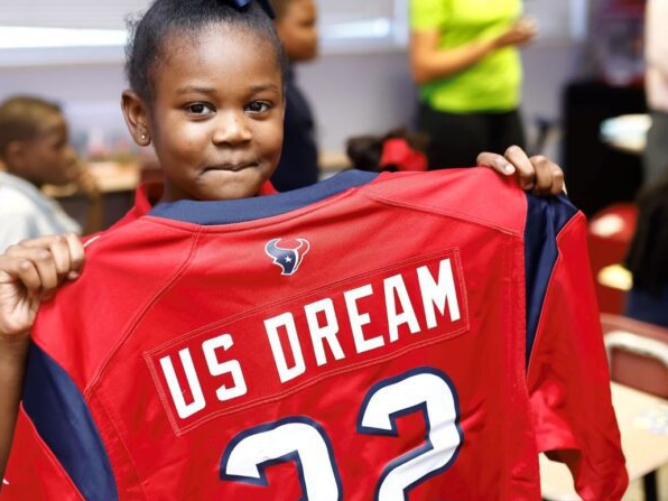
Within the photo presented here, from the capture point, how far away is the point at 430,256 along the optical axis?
3.92 ft

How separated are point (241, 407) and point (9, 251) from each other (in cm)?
29

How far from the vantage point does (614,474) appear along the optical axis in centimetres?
135

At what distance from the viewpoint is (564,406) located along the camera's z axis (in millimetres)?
1306

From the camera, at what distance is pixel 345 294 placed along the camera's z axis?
1.14m

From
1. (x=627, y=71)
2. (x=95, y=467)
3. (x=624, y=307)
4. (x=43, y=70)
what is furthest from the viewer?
(x=627, y=71)

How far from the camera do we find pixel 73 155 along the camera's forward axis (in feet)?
9.49

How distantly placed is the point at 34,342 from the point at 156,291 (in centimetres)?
13

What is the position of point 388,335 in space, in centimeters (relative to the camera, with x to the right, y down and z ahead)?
(6, 10, 117)

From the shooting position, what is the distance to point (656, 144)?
3.35 m

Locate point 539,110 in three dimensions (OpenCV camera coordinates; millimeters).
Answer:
(1226, -837, 6223)

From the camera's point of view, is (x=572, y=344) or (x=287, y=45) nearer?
(x=572, y=344)

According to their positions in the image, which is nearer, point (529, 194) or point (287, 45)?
point (529, 194)

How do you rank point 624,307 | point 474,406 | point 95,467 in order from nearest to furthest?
1. point 95,467
2. point 474,406
3. point 624,307

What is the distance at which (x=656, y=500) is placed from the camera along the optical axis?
206 cm

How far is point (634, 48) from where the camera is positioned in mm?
6041

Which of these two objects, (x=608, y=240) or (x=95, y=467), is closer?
(x=95, y=467)

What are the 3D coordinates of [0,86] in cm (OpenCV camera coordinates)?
(-146, -72, 444)

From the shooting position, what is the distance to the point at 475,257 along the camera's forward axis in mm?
1228

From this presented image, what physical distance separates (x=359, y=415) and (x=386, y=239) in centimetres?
20

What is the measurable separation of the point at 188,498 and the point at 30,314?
0.85 feet

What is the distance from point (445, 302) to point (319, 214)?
0.20 m

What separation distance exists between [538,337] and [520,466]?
0.16 m
